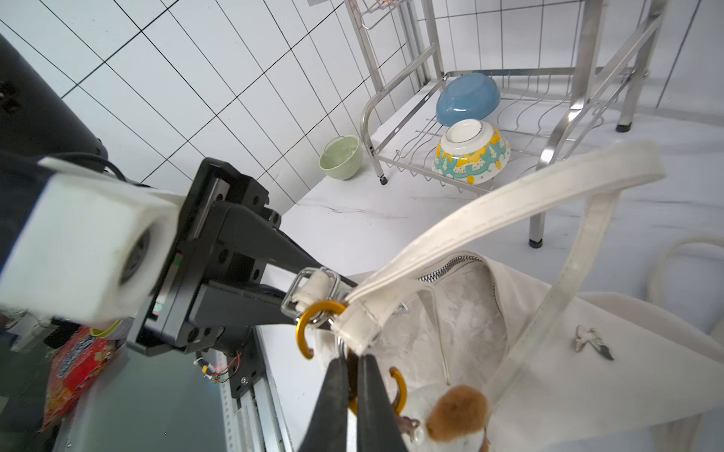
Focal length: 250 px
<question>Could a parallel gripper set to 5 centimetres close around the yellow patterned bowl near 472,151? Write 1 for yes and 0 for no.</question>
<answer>0</answer>
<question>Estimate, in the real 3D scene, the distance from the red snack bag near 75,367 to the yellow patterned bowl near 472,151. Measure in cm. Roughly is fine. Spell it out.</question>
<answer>one hundred five centimetres</answer>
